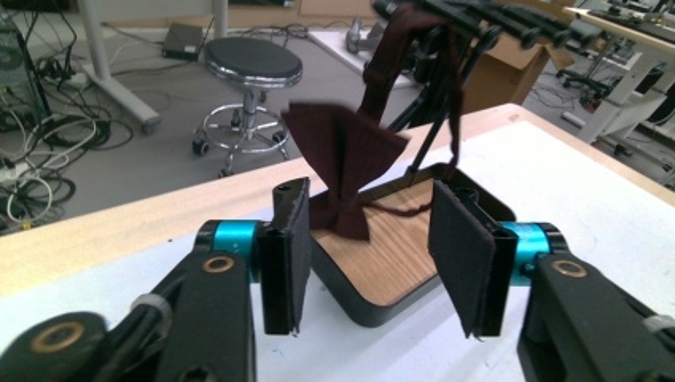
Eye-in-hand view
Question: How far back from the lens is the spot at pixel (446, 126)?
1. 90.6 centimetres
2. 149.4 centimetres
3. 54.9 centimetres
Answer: 3

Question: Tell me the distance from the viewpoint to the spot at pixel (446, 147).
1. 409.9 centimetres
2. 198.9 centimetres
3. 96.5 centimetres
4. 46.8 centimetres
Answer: 4

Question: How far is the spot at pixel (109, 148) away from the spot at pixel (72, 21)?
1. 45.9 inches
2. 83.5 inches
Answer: 1

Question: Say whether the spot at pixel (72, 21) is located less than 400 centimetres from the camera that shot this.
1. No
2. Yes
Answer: 2

